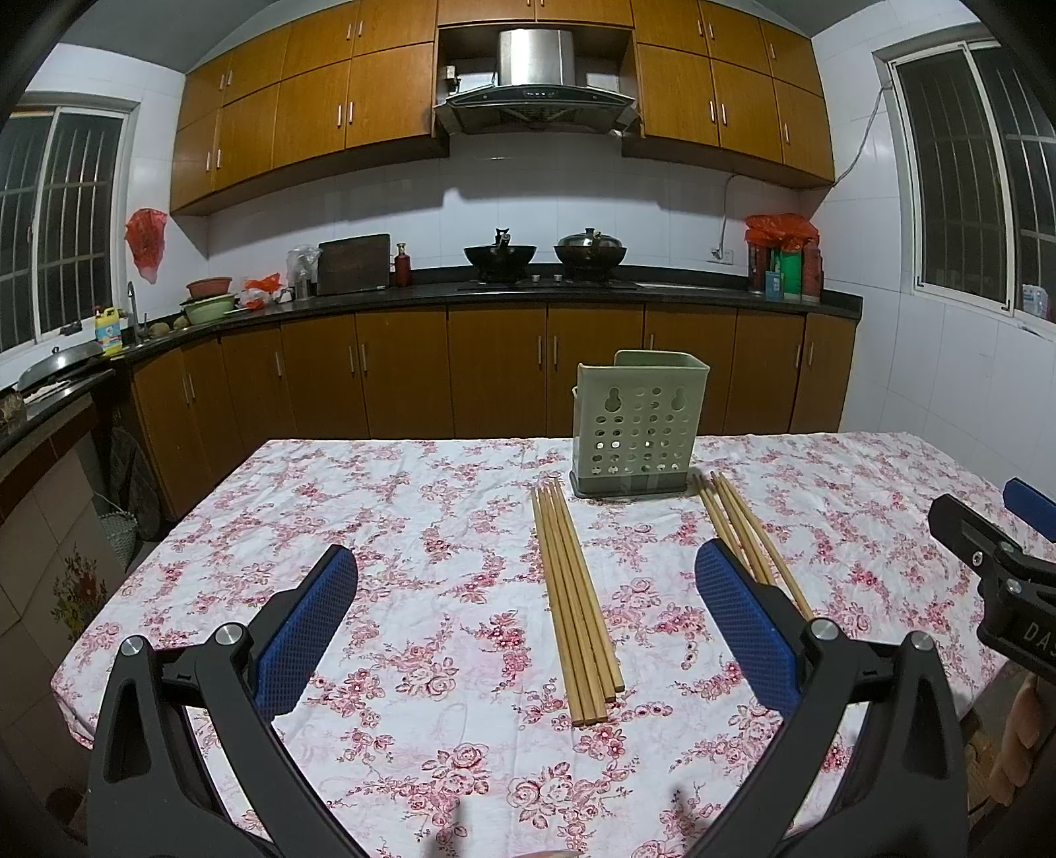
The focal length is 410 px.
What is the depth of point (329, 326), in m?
1.497
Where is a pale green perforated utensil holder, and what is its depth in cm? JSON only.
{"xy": [637, 429], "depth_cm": 40.1}
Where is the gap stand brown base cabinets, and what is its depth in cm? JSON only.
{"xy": [495, 370], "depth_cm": 158.5}
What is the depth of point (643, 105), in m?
1.327
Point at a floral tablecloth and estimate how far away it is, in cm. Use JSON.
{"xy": [370, 515], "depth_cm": 39.1}
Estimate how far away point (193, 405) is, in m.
1.339
